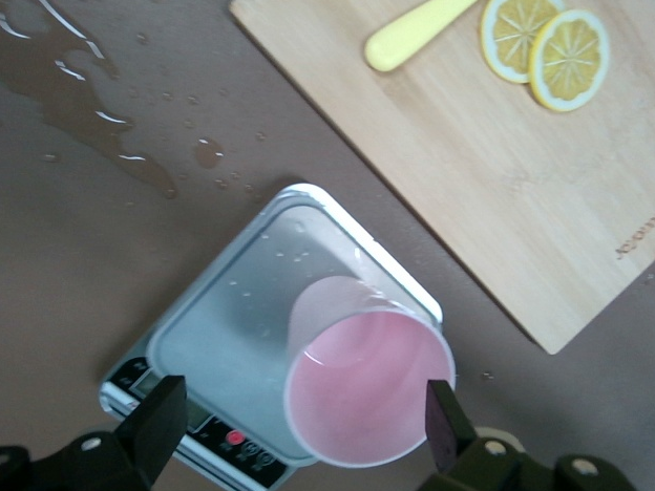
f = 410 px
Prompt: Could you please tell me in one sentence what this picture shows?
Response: A robot gripper is positioned near a pink cup sitting on a kitchen scale, with a wooden cutting board holding lemon slices nearby.

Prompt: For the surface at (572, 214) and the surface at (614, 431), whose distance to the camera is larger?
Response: surface at (614, 431)

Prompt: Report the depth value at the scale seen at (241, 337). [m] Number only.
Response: 0.250

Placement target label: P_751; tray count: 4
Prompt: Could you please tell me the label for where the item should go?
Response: P_751

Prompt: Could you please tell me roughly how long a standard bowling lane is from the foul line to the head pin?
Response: A standard bowling lane is 60 feet, or about 18.3 metres, from the foul line to the head pin.

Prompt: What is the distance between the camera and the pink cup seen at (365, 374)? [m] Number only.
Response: 0.244

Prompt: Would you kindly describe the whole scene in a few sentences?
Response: A pink cup rests on a digital kitchen scale on a brownish-grey surface, with two dark gripper fingers at the bottom of the view. At the upper right is a light wooden board with two lemon slices and a yellow handle on it. Some liquid has spilled on the surface at the upper left, and small droplets are scattered around.

